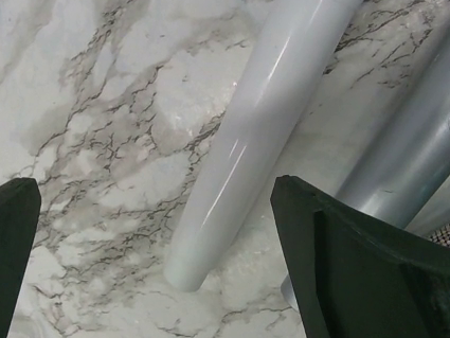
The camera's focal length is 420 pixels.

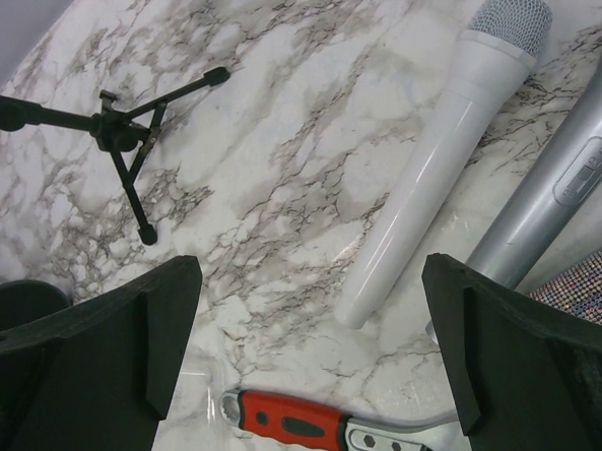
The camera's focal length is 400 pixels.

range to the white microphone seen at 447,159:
24.2 cm
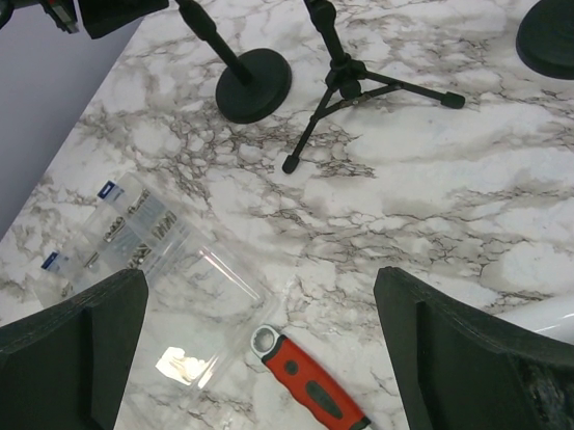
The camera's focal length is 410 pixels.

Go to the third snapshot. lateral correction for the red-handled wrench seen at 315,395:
right
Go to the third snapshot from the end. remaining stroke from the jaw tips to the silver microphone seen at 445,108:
2.7 cm
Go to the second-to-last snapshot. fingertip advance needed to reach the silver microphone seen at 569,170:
6.8 cm
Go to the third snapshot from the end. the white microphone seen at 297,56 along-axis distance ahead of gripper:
5.9 cm
